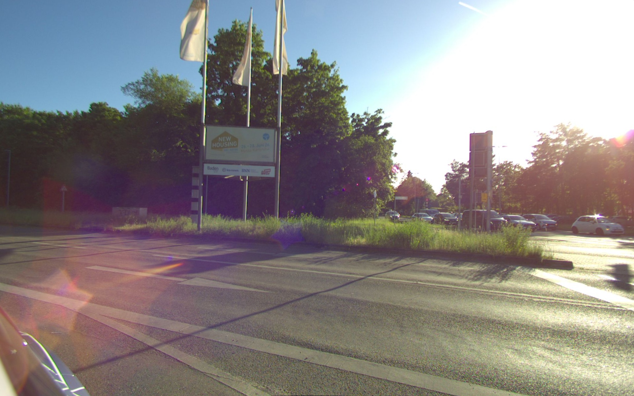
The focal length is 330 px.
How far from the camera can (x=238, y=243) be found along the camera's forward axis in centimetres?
1199

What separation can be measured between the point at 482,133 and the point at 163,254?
2426cm

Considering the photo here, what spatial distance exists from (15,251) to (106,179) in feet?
116

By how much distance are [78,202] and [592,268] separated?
1940 inches

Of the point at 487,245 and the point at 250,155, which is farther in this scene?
the point at 250,155

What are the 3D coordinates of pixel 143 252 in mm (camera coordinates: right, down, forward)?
(-4831, 1560, 9449)

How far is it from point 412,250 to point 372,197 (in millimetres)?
24335

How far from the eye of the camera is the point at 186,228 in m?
13.9

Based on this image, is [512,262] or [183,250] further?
[183,250]

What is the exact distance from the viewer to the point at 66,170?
41.5 m

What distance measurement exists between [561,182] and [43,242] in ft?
266

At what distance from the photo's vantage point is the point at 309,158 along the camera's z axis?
3281 cm

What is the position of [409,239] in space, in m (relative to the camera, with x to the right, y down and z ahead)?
(3.08, 1.29, 10.36)

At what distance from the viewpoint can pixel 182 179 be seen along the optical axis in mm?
36275

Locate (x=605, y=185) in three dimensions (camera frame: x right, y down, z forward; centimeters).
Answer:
(5191, -198, 5825)

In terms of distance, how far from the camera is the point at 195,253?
9.60 meters

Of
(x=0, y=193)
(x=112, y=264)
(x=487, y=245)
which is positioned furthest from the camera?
(x=0, y=193)

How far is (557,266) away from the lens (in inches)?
313

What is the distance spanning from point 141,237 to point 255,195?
18.9 meters

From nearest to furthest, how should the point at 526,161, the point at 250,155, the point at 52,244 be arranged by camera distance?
1. the point at 52,244
2. the point at 250,155
3. the point at 526,161

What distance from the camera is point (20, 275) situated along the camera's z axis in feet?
21.7

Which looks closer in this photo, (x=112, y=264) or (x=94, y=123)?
(x=112, y=264)

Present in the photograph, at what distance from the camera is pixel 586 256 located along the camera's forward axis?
385 inches
